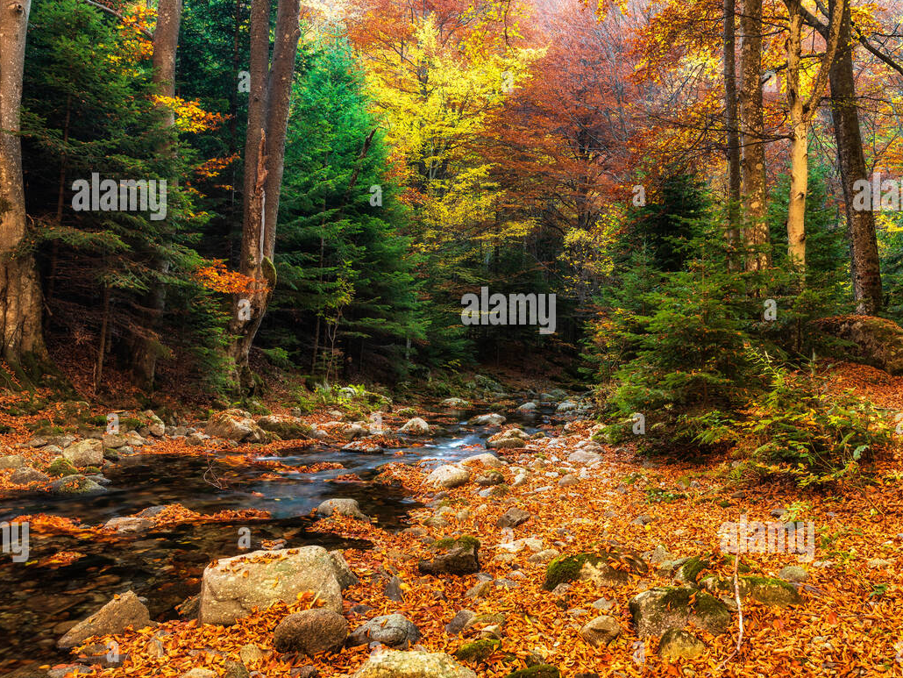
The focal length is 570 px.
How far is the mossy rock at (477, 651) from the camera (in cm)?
292.2
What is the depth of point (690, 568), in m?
3.484
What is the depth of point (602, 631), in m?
3.086
